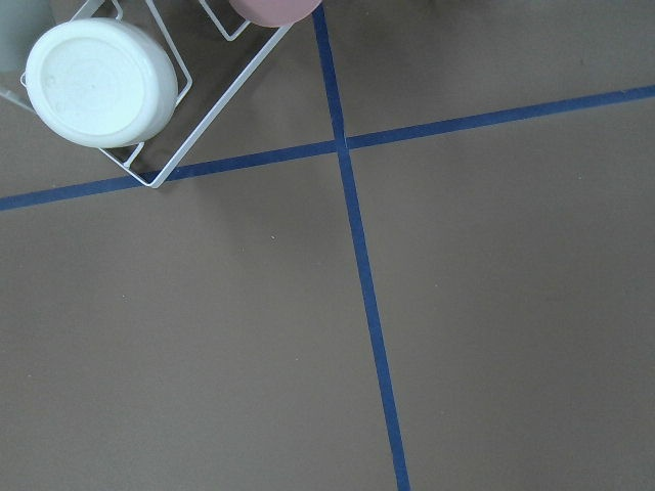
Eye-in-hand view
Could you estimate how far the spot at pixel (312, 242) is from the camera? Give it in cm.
~38.1 centimeters.
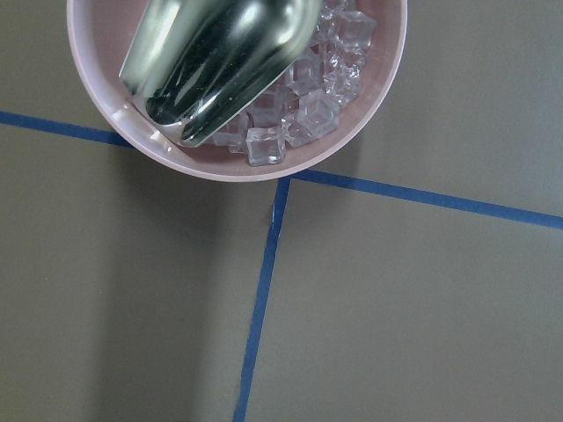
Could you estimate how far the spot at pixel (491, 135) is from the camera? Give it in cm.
~34.3 centimeters.
